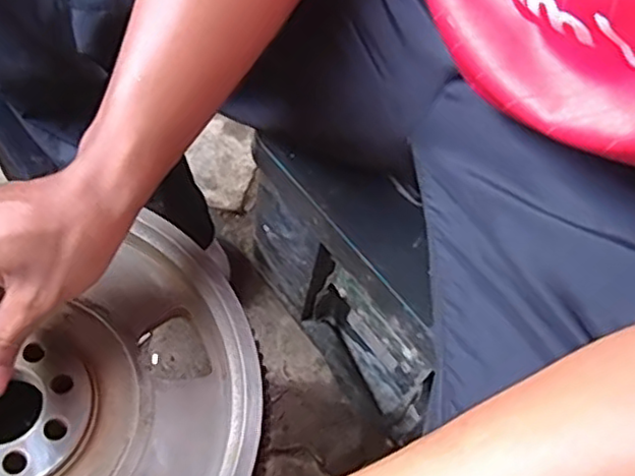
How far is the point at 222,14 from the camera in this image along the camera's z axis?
0.355 m

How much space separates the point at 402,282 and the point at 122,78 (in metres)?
0.237

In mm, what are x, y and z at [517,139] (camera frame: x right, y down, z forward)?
(99, -49, 369)

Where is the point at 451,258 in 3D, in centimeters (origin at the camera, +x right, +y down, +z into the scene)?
(6.9, 1.2, 37.7)

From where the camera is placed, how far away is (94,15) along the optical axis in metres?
0.418

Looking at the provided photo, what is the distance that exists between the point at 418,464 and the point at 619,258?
0.133 meters

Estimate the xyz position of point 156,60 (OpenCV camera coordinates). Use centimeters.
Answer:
(-8.4, -9.2, 34.8)

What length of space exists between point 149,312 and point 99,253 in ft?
0.324

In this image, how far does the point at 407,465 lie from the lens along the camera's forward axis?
0.271 meters

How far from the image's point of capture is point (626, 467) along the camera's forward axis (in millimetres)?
225

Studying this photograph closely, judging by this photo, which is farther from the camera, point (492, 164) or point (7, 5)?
point (7, 5)

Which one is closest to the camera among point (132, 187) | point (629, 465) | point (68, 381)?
point (629, 465)

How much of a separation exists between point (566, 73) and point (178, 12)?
0.184 meters

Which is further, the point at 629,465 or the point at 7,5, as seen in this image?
the point at 7,5

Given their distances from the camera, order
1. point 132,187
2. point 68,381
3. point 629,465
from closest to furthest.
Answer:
point 629,465 < point 132,187 < point 68,381

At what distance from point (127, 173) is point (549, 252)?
211mm

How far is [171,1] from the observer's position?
34.8 centimetres

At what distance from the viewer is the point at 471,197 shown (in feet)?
1.217

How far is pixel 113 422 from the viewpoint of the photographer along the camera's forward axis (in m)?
0.391

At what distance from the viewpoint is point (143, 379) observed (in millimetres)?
411

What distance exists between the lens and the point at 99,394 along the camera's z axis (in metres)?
0.400

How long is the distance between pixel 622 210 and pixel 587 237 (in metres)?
0.021

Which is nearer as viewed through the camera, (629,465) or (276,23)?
(629,465)
